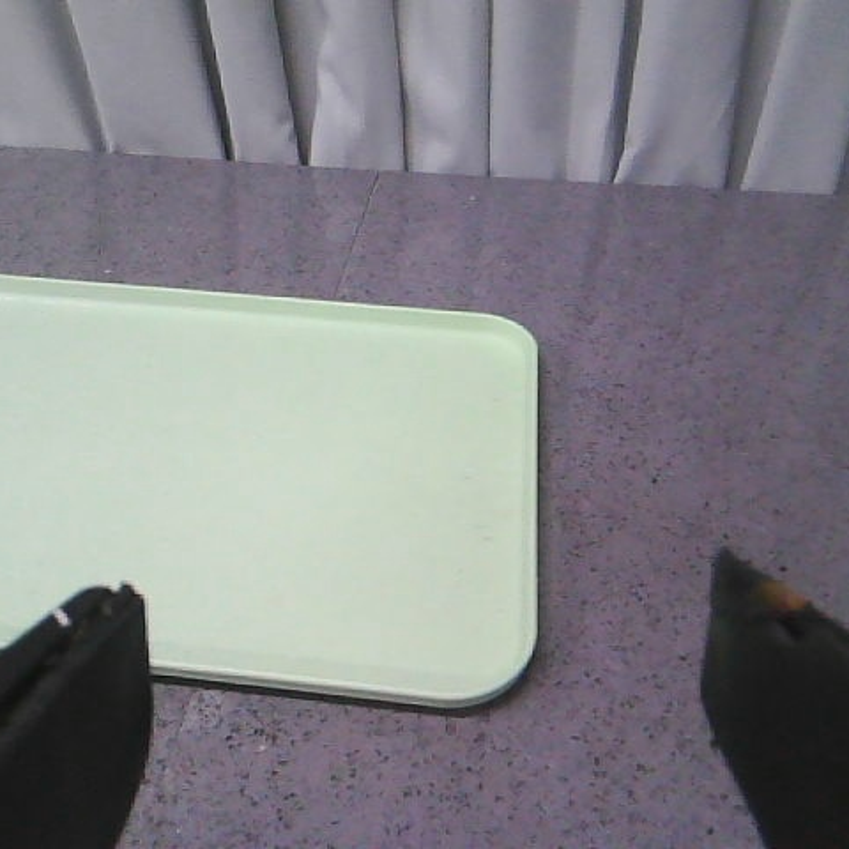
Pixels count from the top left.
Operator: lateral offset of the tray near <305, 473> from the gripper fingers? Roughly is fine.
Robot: 5 centimeters left
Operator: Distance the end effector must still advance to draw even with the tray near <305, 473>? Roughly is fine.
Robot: 28 centimeters
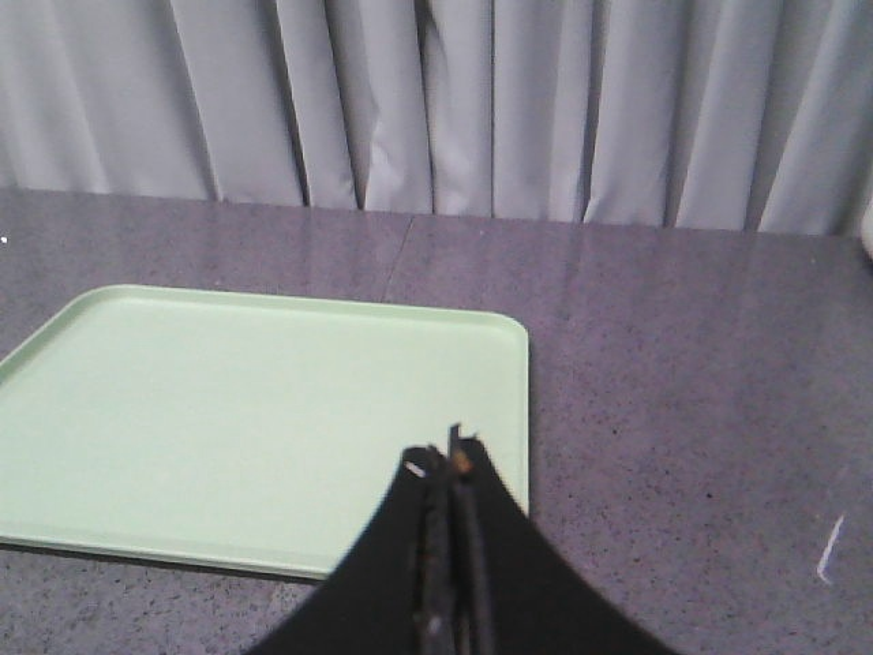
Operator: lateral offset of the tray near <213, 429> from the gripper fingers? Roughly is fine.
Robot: 15 centimeters left
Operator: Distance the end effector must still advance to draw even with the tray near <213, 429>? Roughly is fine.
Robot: 28 centimeters
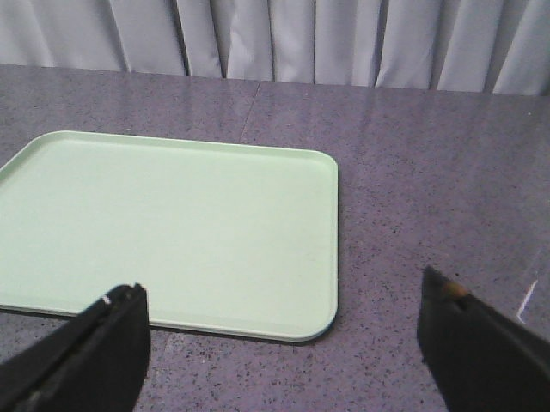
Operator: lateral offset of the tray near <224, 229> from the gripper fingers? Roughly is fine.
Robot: 5 centimeters left
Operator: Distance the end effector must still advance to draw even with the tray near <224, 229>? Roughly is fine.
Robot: 28 centimeters
